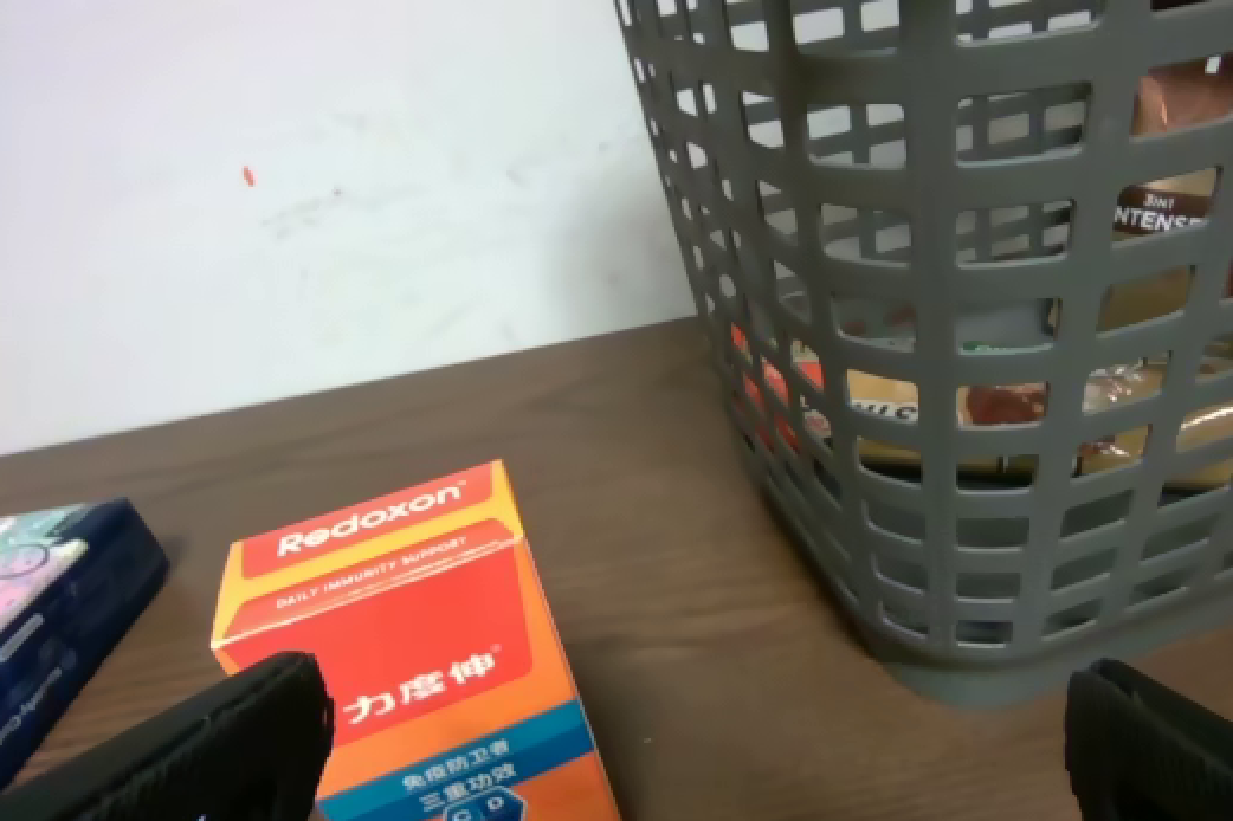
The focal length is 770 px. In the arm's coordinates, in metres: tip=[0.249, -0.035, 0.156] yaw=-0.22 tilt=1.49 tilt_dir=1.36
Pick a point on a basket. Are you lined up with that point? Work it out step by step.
Basket: at (1101, 282)
Spot straight below the gripper: below the image
Gap right in the image ~ 0.092 m
Gap up in the image ~ 0.097 m
Image right, in the arm's axes = (cos(yaw), sin(yaw)) = (cos(-0.22), sin(-0.22)) = (0.976, -0.218)
Image up, in the arm's axes = (-sin(yaw), cos(yaw)) = (0.218, 0.976)
Move = gap right * image right + gap up * image up = 0.092 * (0.976, -0.218) + 0.097 * (0.218, 0.976) = (0.111, 0.075) m
Goal = tip + move = (0.249, -0.035) + (0.111, 0.075) = (0.360, 0.040) m
Distance to move = sqrt(0.111**2 + 0.075**2) = 0.134 m
Lined up (within 0.02 m)? 0.134 >= 0.02, so no
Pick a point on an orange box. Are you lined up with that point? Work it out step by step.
Orange box: at (391, 587)
Spot straight below the gripper: below the image
Gap right in the image ~ -0.071 m
Gap up in the image ~ 0.061 m
Image right, in the arm's axes = (cos(yaw), sin(yaw)) = (cos(-0.22), sin(-0.22)) = (0.976, -0.218)
Image up, in the arm's axes = (-sin(yaw), cos(yaw)) = (0.218, 0.976)
Move = gap right * image right + gap up * image up = -0.071 * (0.976, -0.218) + 0.061 * (0.218, 0.976) = (-0.056, 0.075) m
Goal = tip + move = (0.249, -0.035) + (-0.056, 0.075) = (0.193, 0.040) m
Distance to move = sqrt((-0.056)**2 + 0.075**2) = 0.094 m
Lined up (within 0.02 m)? 0.094 >= 0.02, so no
